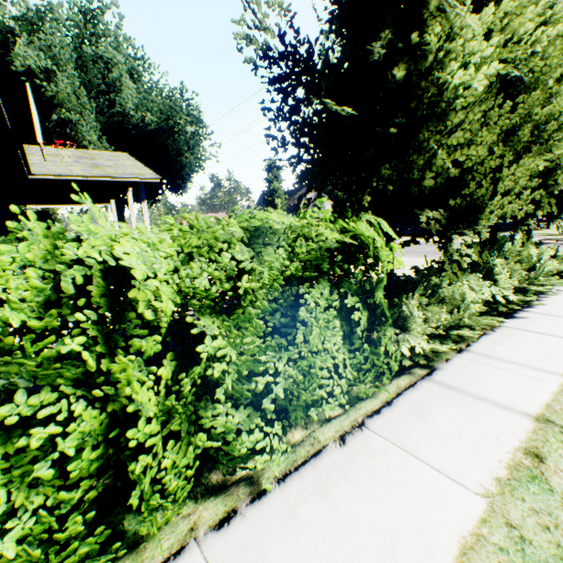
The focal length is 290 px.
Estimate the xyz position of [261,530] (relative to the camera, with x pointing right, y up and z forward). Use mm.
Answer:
(-143, -1752, 2103)

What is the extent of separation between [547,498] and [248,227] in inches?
118

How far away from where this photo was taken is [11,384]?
155cm

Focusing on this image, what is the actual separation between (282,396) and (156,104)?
27.7 metres

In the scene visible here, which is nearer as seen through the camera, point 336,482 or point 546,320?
point 336,482

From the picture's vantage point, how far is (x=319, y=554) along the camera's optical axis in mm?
1933

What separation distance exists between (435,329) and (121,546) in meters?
4.69

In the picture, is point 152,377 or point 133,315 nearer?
point 133,315

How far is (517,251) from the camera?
7272 mm

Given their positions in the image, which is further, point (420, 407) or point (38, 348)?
point (420, 407)

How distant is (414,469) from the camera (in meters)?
2.52

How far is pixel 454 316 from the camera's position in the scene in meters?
4.55

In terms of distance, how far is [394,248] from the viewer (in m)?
3.23

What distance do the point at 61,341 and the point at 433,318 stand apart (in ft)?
14.8

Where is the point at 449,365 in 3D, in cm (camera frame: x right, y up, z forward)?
(237, -117, 419)

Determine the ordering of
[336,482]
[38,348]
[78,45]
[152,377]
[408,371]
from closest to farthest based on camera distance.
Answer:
[38,348] < [152,377] < [336,482] < [408,371] < [78,45]

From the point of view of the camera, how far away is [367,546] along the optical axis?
196 cm

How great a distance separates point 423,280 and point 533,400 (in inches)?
82.7

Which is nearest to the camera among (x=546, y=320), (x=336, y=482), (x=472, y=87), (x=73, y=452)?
(x=73, y=452)

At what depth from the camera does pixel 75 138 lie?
21.8m

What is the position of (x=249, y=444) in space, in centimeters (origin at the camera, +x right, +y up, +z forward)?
(-26, -129, 235)

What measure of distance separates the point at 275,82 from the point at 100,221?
3036 mm

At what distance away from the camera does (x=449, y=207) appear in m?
3.99
